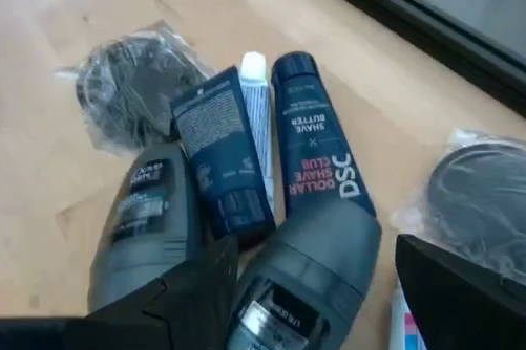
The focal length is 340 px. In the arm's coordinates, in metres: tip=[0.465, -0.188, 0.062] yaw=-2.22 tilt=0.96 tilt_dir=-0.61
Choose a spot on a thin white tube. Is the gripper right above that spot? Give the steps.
Thin white tube: at (255, 100)
Spot straight below the gripper: (314, 267)
Error right in the picture ≈ -0.029 m
Error up in the picture ≈ 0.106 m
Picture right, in the arm's axes = (cos(yaw), sin(yaw)) = (cos(-2.22), sin(-2.22)) = (-0.605, -0.797)
Picture up, in the arm's axes = (-sin(yaw), cos(yaw)) = (0.797, -0.605)
Move = error right × picture right + error up × picture up = -0.029 × (-0.605, -0.797) + 0.106 × (0.797, -0.605) = (0.102, -0.041) m
New position = tip + move = (0.465, -0.188) + (0.102, -0.041) = (0.567, -0.229) m
Length of the move = √(0.102² + (-0.041)²) = 0.110 m
Lined up (within 0.02 m)? 0.110 ≥ 0.02, so no
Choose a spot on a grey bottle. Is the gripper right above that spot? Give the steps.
Grey bottle: at (302, 283)
Spot straight below the gripper: (314, 267)
Error right in the picture ≈ -0.004 m
Error up in the picture ≈ -0.006 m
Picture right, in the arm's axes = (cos(yaw), sin(yaw)) = (cos(-2.22), sin(-2.22)) = (-0.605, -0.797)
Picture up, in the arm's axes = (-sin(yaw), cos(yaw)) = (0.797, -0.605)
Move = error right × picture right + error up × picture up = -0.004 × (-0.605, -0.797) + (-0.006) × (0.797, -0.605) = (-0.002, 0.007) m
New position = tip + move = (0.465, -0.188) + (-0.002, 0.007) = (0.463, -0.181) m
Length of the move = √((-0.002)² + 0.007²) = 0.007 m
Lined up (within 0.02 m)? 0.007 < 0.02, so yes
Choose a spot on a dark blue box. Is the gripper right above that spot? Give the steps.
Dark blue box: at (221, 152)
Spot straight below the gripper: (314, 267)
Error right in the picture ≈ -0.042 m
Error up in the picture ≈ 0.061 m
Picture right, in the arm's axes = (cos(yaw), sin(yaw)) = (cos(-2.22), sin(-2.22)) = (-0.605, -0.797)
Picture up, in the arm's axes = (-sin(yaw), cos(yaw)) = (0.797, -0.605)
Move = error right × picture right + error up × picture up = -0.042 × (-0.605, -0.797) + 0.061 × (0.797, -0.605) = (0.074, -0.003) m
New position = tip + move = (0.465, -0.188) + (0.074, -0.003) = (0.539, -0.191) m
Length of the move = √(0.074² + (-0.003)²) = 0.074 m
Lined up (within 0.02 m)? 0.074 ≥ 0.02, so no
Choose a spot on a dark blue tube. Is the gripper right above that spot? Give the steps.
Dark blue tube: at (308, 130)
Spot straight below the gripper: (314, 267)
Error right in the picture ≈ 0.001 m
Error up in the picture ≈ 0.083 m
Picture right, in the arm's axes = (cos(yaw), sin(yaw)) = (cos(-2.22), sin(-2.22)) = (-0.605, -0.797)
Picture up, in the arm's axes = (-sin(yaw), cos(yaw)) = (0.797, -0.605)
Move = error right × picture right + error up × picture up = 0.001 × (-0.605, -0.797) + 0.083 × (0.797, -0.605) = (0.066, -0.051) m
New position = tip + move = (0.465, -0.188) + (0.066, -0.051) = (0.531, -0.239) m
Length of the move = √(0.066² + (-0.051)²) = 0.083 m
Lined up (within 0.02 m)? 0.083 ≥ 0.02, so no
